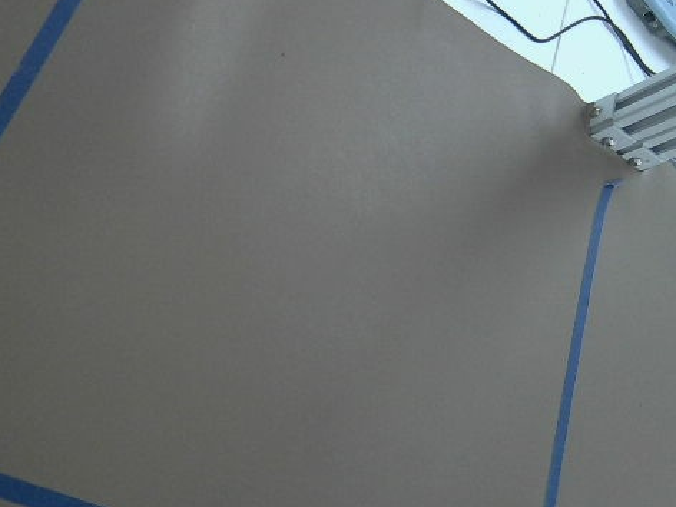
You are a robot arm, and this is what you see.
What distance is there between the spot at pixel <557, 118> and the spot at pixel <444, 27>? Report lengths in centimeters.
11.6 centimeters.
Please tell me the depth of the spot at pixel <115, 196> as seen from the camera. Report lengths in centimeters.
34.8 centimeters.
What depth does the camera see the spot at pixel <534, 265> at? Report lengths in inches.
19.0 inches.
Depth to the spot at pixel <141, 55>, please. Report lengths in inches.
14.7 inches.
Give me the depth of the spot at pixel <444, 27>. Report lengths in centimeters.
49.3 centimeters.
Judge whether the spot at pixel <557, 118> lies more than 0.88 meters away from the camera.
No.
